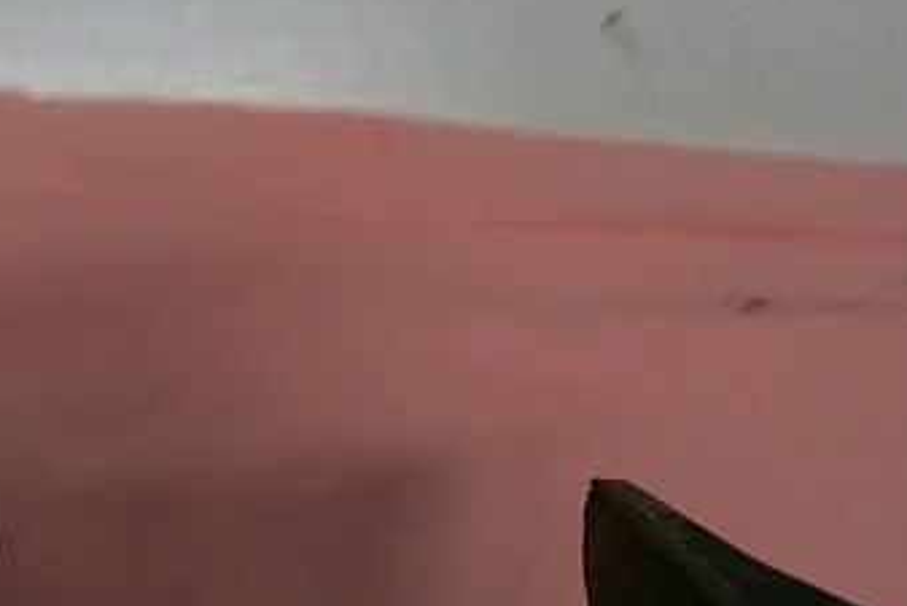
From the fingertips, the distance to the fabric near column 292, row 378 comes to 4.3 cm.
